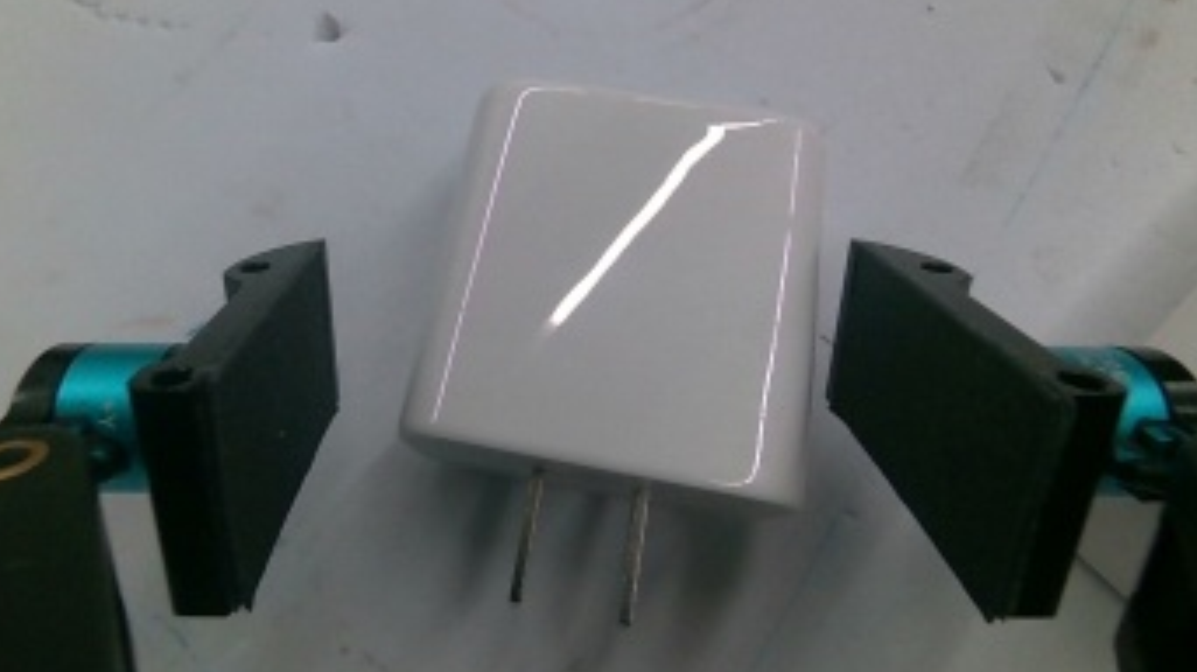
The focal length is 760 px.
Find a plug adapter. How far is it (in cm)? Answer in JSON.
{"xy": [614, 372], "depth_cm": 8.5}
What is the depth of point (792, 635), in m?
0.094
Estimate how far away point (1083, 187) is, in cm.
11.5
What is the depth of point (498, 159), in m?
0.096
